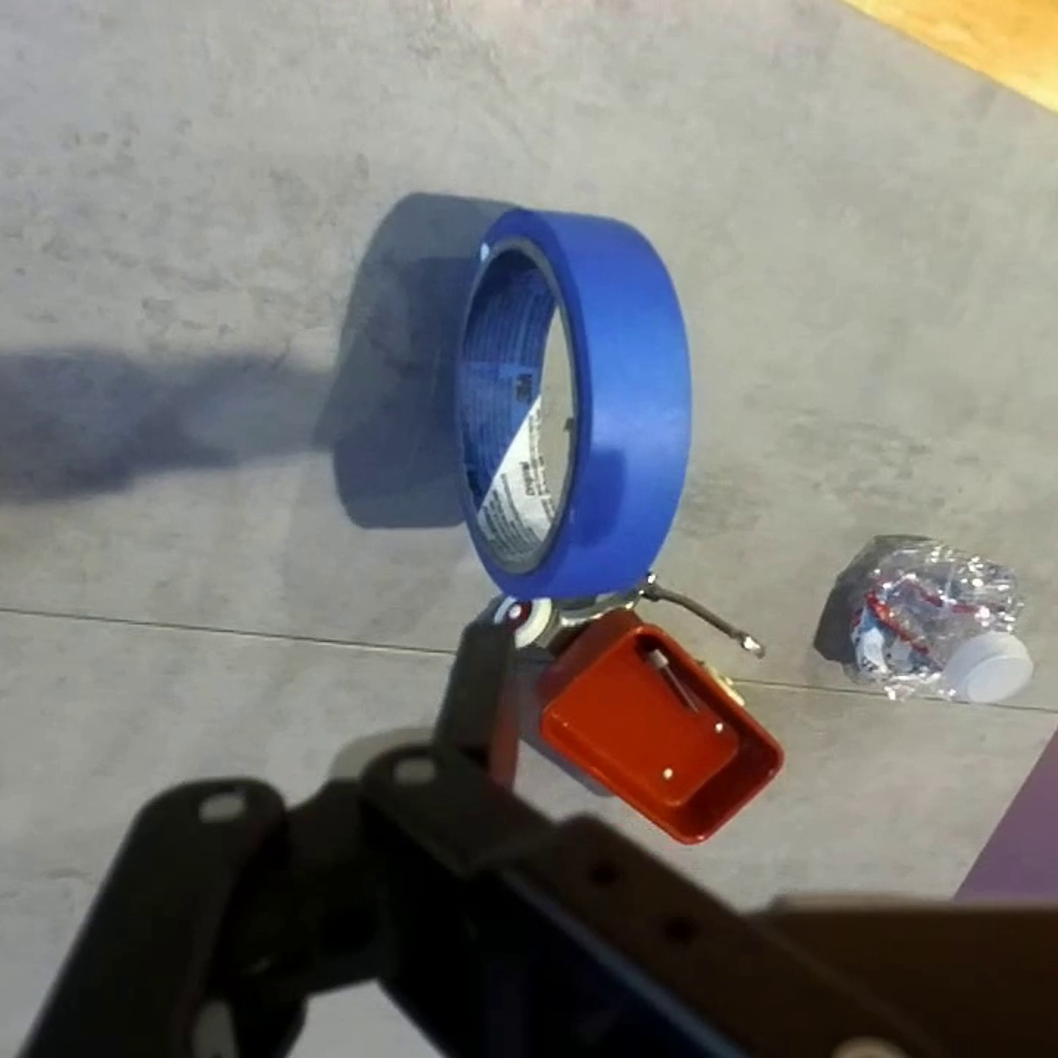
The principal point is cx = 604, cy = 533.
How many centimeters is the blue tape from the camera along each axis? The axes are x right, y down, z forward; give signed x, y, z. (-0.8, 0.1, 24.0)
